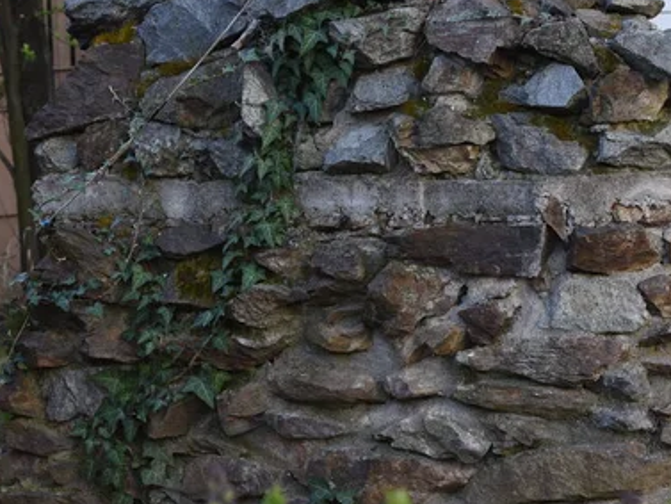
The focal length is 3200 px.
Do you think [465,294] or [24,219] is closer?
[465,294]

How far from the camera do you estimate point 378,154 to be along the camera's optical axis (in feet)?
26.5

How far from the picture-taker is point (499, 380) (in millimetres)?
7909

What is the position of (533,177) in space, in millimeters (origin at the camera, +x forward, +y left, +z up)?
(7931, -489, 185)

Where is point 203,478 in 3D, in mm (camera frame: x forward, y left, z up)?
(8361, 343, -589)

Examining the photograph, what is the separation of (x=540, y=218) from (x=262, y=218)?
0.82 metres

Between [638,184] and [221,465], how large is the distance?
1326 millimetres

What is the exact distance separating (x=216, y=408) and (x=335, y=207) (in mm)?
623

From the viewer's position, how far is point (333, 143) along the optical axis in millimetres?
8319

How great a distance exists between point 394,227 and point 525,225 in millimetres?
446

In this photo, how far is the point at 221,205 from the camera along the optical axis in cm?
855

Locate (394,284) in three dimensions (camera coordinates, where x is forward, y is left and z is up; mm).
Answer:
(8039, -147, -80)

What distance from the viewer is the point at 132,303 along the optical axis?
8641mm

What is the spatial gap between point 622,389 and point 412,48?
3.60 ft

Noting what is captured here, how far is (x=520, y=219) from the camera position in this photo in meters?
7.90

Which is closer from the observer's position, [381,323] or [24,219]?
[381,323]

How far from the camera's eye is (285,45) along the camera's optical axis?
27.4ft

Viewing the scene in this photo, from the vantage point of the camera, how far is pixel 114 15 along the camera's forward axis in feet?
30.1

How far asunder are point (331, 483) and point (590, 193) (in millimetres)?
978

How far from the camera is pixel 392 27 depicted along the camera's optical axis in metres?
8.20

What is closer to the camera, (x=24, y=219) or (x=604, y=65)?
(x=604, y=65)
